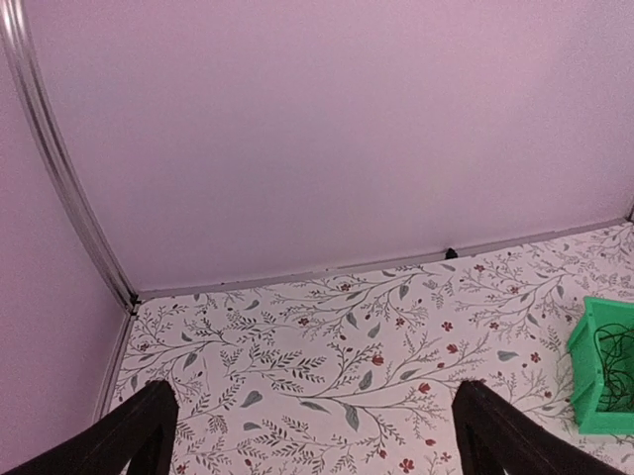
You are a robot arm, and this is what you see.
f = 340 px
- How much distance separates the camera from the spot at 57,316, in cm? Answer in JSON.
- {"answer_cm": 39.1}
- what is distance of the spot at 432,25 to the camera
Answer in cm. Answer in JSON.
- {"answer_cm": 37.0}
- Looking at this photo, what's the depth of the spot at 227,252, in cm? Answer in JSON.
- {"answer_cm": 56.0}
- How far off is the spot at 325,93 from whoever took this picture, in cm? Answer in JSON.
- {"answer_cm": 42.1}
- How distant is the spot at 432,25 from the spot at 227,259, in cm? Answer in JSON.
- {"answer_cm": 48.5}
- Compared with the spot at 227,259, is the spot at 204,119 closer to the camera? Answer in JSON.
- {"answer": true}
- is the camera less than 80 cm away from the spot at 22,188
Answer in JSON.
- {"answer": true}
